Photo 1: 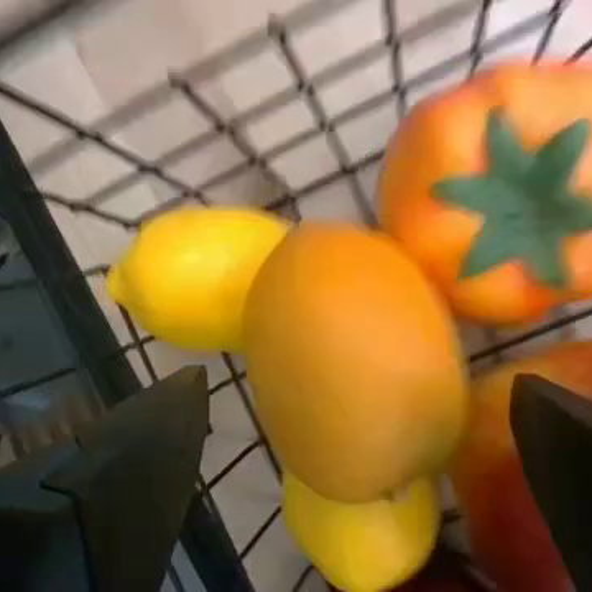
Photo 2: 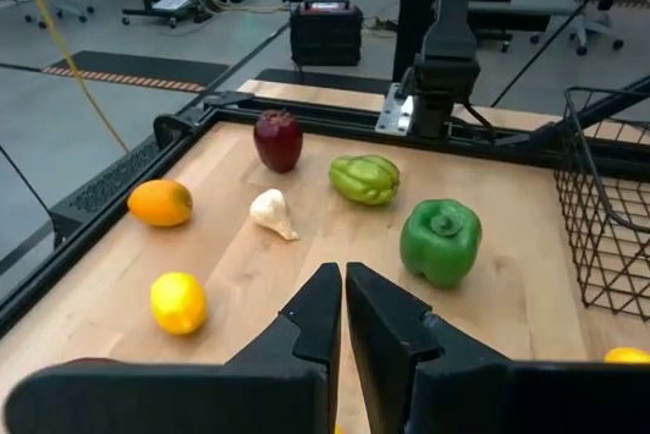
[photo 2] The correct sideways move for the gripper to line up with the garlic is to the left.
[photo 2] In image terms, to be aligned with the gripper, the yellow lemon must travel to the right.
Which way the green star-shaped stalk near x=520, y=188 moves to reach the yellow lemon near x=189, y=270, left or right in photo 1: left.
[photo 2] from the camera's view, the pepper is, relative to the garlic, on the right.
